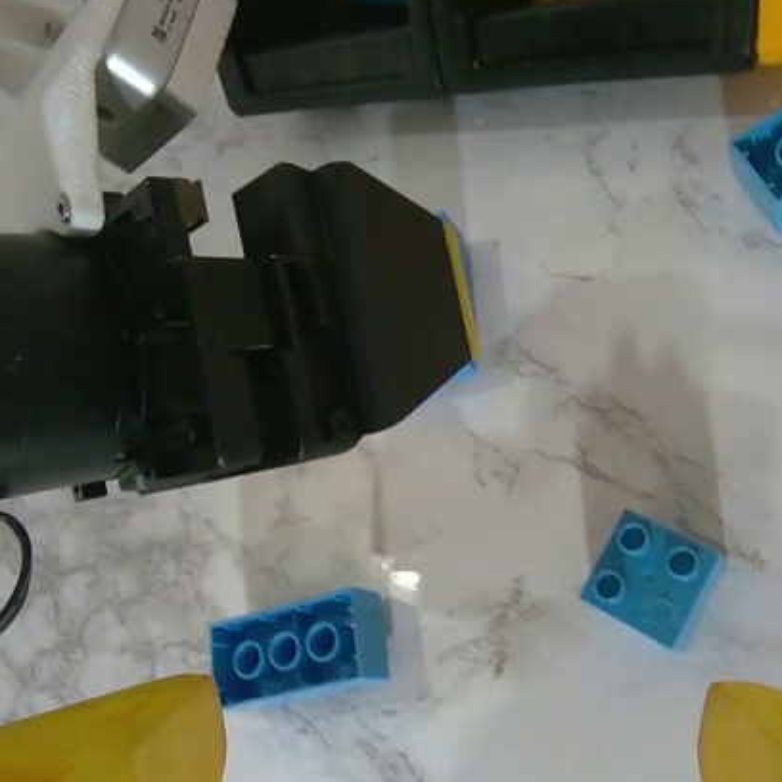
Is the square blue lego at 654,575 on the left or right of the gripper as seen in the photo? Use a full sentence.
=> To center on the square blue lego at 654,575, the arm must translate right.
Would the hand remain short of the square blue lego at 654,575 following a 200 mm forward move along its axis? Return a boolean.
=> False
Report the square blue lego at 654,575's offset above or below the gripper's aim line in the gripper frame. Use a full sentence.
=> The gripper's vertical error to the square blue lego at 654,575, expressed in its own frame, is 61 mm down.
